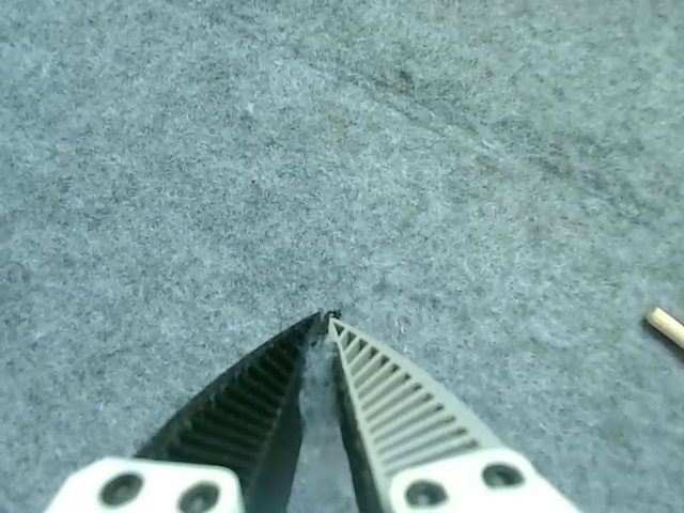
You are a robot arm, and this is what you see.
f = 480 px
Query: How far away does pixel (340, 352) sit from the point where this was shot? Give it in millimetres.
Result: 120 millimetres or so.
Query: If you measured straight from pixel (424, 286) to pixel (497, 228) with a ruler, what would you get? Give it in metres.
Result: Roughly 0.032 metres in a straight line.
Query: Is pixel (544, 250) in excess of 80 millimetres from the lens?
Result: yes
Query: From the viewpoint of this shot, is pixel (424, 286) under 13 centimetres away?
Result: no
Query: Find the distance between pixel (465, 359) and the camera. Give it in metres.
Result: It's 0.158 metres away.
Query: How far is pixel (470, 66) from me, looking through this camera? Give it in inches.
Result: Maybe 7.1 inches.
